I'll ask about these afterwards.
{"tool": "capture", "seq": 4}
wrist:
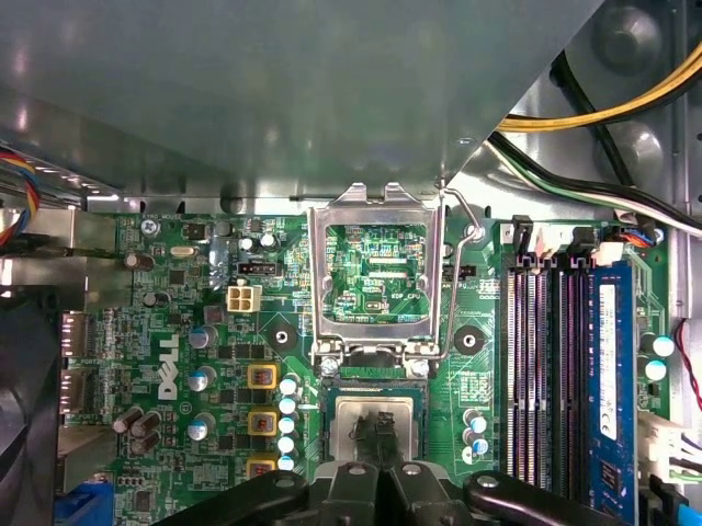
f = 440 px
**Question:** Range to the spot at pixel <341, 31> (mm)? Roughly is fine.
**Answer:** Close to 64 millimetres.

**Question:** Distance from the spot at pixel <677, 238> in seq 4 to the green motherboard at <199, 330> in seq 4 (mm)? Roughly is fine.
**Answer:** Just about 201 millimetres.

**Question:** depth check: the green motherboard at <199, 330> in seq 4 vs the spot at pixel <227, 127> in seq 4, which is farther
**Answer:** The green motherboard at <199, 330> in seq 4, by depth.

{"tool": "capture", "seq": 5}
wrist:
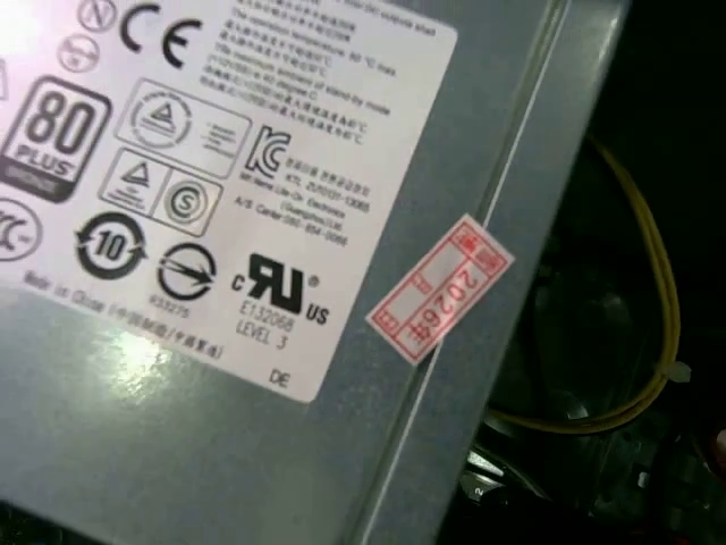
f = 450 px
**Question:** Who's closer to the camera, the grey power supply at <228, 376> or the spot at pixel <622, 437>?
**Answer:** The closer one is the grey power supply at <228, 376>.

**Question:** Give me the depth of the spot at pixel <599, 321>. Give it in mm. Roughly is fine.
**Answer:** Close to 200 millimetres.

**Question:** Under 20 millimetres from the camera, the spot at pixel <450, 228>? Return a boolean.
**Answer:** False

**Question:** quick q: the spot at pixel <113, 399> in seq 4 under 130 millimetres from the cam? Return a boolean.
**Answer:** False

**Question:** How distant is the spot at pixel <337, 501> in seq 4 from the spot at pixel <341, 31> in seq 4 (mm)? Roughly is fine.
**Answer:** Around 87 millimetres, point to point.

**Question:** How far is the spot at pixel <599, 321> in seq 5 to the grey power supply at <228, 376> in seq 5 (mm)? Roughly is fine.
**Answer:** I get 197 millimetres.

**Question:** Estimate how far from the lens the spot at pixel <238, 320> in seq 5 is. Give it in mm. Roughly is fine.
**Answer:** It's 45 millimetres away.

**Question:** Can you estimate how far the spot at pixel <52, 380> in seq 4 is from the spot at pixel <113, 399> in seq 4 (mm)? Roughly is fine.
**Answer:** Estimated: 57 millimetres.

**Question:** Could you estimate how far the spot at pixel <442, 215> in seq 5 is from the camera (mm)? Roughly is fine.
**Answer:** That's 46 millimetres.

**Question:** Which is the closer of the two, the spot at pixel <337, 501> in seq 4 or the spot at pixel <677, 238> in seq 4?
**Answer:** Pretty sure it's the spot at pixel <337, 501> in seq 4.

